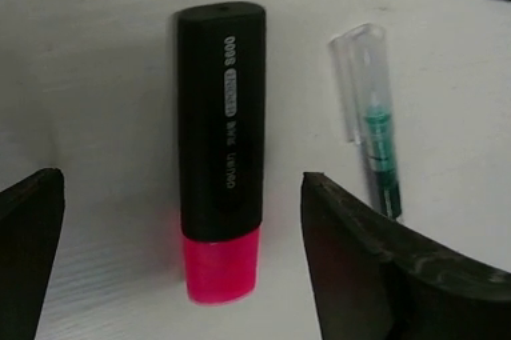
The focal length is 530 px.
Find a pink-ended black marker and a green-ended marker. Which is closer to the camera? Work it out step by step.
Pink-ended black marker: pixel (218, 38), depth: about 13.3 cm
Green-ended marker: pixel (360, 48), depth: about 15.8 cm
Depths: 13.3 < 15.8
Closer: pink-ended black marker
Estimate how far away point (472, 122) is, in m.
0.200
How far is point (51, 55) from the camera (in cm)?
13.3
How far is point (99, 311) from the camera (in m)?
0.190
